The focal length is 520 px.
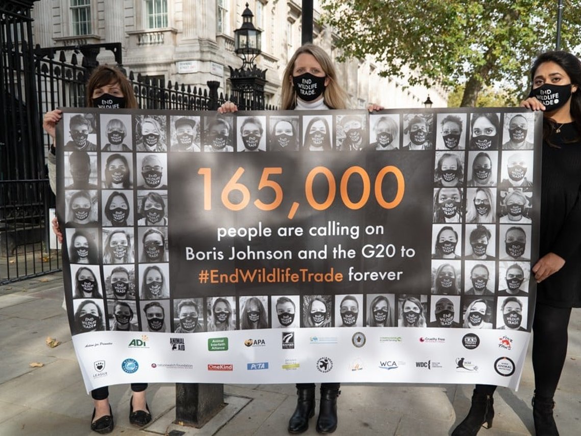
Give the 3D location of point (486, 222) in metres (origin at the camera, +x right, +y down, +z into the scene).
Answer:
(1.02, 0.02, 2.69)

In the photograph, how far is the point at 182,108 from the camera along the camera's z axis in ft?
36.7

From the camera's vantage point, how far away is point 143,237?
8.91 ft

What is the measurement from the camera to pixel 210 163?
8.89ft

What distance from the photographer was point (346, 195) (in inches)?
108

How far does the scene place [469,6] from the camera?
50.2ft

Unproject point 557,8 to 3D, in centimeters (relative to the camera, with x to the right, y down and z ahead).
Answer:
(826, -647, 1585)

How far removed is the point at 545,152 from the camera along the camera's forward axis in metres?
2.76

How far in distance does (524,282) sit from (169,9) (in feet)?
68.1

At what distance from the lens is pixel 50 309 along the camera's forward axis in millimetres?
5862

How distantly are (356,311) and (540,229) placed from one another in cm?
108

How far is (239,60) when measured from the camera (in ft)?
75.8

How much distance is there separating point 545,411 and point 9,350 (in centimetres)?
424

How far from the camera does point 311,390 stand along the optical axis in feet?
10.5

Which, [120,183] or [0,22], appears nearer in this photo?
[120,183]

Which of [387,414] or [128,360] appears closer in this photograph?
[128,360]

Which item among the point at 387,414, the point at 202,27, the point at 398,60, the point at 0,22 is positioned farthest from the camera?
the point at 398,60

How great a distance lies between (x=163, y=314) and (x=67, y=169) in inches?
35.3

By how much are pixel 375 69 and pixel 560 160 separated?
1866 inches

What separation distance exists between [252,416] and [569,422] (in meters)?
1.98

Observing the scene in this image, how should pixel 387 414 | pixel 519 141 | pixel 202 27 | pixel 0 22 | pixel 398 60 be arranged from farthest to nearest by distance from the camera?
pixel 398 60, pixel 202 27, pixel 0 22, pixel 387 414, pixel 519 141

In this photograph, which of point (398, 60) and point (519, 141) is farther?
point (398, 60)

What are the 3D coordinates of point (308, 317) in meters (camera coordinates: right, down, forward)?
(0.10, 0.53, 2.78)
